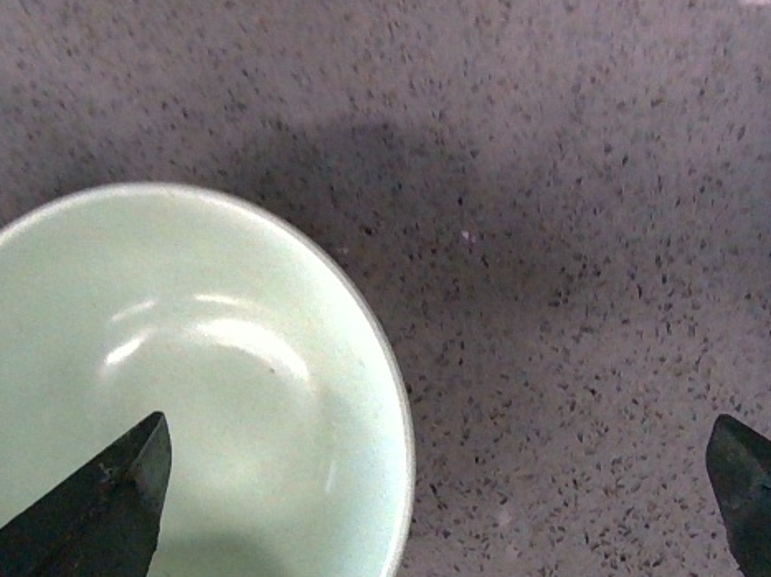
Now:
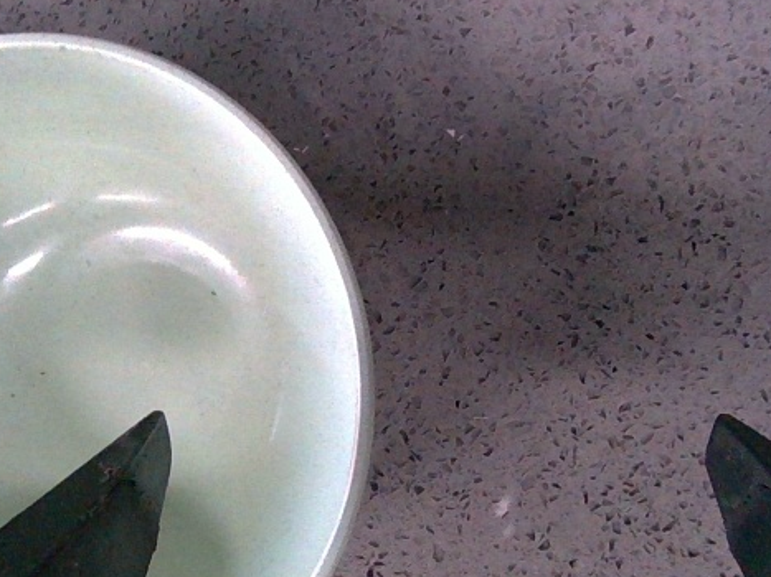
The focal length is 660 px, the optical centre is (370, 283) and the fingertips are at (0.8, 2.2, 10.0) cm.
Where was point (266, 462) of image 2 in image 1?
[320, 511]
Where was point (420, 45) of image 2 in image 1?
[438, 164]
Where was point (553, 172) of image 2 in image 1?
[550, 266]
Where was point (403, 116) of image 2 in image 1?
[426, 222]
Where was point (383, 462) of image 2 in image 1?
[416, 511]
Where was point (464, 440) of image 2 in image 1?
[483, 491]
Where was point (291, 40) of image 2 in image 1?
[332, 161]
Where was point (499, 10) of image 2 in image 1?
[501, 135]
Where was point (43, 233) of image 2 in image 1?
[137, 325]
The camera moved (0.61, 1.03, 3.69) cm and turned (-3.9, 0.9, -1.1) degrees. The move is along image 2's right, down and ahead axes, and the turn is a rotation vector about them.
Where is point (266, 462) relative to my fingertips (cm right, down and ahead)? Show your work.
Same point in image 1: (320, 511)
Lens distortion: small
Corrected for the turn = (320, 511) rotated by (3.9, -0.9, 1.1) degrees = (307, 461)
Disparity in x = 307 − 266 = 41 px
Pixels from centre = 307 − 370 = -63 px
Depth = (focal length × move right − pixels from centre × move ahead) / disparity = (660 × 0.61 − (-63) × 3.69) / 41 = (402.6 − (-232.47)) / 41 = 635.07 / 41 = 15.5 cm
Right of the camera = (x − centre x) × depth / focal length = (266 − 370) × 15.5 / 660 = -2.4 cm
Down from the camera = (y − centre y) × depth / focal length = (462 − 283) × 15.5 / 660 = 4.2 cm
Offset = (right, down, depth) − fingertips = (-2.4, 4.2, 15.5) − (0.8, 2.2, 10.0) = (-3.2, 2.0, 5.5) cm
Between the fingers? no
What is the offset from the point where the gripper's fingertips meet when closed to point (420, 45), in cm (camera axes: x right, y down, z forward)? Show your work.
Same point in image 1: (438, 164)
Lens distortion: small
Corrected for the turn = (438, 164) rotated by (3.9, -0.9, 1.1) degrees = (431, 118)
Disparity in y = 118 − 45 = 73 px
Pixels from centre = 118 − 283 = -165 px
Depth = (focal length × move down − pixels from centre × move ahead) / disparity = (660 × 1.03 − (-165) × 3.69) / 73 = (679.8 − (-608.85)) / 73 = 1288.65 / 73 = 17.7 cm
Right of the camera = (x − centre x) × depth / focal length = (420 − 370) × 17.7 / 660 = 1.3 cm
Down from the camera = (y − centre y) × depth / focal length = (45 − 283) × 17.7 / 660 = -6.4 cm
Offset = (right, down, depth) − fingertips = (1.3, -6.4, 17.7) − (0.8, 2.2, 10.0) = (0.5, -8.6, 7.7) cm
Between the fingers? no
